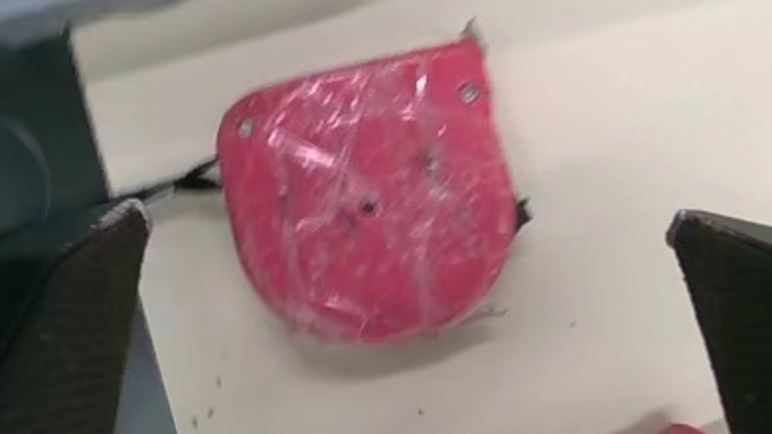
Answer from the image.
the tape measure located at [366, 190], width
Answer in mm. Use a full sentence.
Answer:
From the image, the width of the tape measure located at [366, 190] is estimated at 55 millimeters.
What's the z-distance of the tape measure located at [366, 190] from the camera? Answer in mm. Use a full sentence.
Answer:
The camera's distance to the tape measure located at [366, 190] comes out to 148 millimeters.
